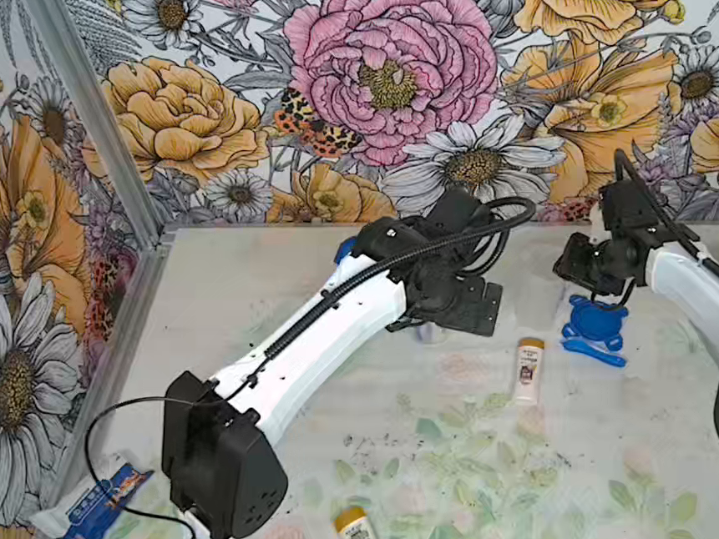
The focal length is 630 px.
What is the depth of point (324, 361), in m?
0.536
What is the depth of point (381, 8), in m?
0.943
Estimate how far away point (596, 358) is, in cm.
104.4
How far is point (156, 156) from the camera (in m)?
1.150
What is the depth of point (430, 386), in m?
1.016
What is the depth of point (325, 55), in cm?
100.1
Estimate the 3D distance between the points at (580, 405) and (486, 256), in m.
0.397
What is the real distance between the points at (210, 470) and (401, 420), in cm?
47.8
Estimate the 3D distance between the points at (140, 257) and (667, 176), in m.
1.028
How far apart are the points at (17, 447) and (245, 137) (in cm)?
59.4
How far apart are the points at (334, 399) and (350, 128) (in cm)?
46.5
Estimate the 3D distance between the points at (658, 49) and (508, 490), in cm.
71.2
